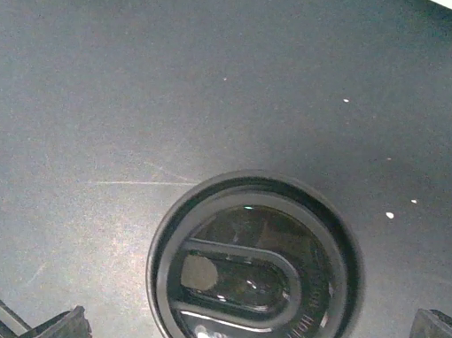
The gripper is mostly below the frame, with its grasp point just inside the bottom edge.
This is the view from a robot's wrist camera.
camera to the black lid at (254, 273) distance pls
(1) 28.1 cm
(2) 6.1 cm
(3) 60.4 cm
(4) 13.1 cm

4

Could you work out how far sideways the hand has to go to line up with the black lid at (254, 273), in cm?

right: 0.2 cm

